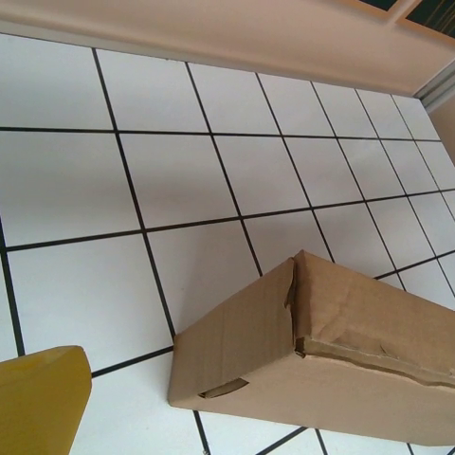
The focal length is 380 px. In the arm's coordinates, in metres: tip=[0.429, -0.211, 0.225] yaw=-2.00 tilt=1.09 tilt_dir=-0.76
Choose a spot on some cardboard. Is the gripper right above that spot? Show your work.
Cardboard: at (320, 346)
Spot straight below the gripper: (103, 417)
Error right in the picture ≈ 0.047 m
Error up in the picture ≈ 0.019 m
Picture right, in the arm's axes = (cos(yaw), sin(yaw)) = (cos(-2.00), sin(-2.00)) = (-0.416, -0.909)
Picture up, in the arm's axes = (-sin(yaw), cos(yaw)) = (0.909, -0.416)
Move = error right × picture right + error up × picture up = 0.047 × (-0.416, -0.909) + 0.019 × (0.909, -0.416) = (-0.002, -0.051) m
New position = tip + move = (0.429, -0.211) + (-0.002, -0.051) = (0.427, -0.262) m
Distance to move = √((-0.002)² + (-0.051)²) = 0.051 m
Lined up (within 0.02 m)? 0.051 ≥ 0.02, so no
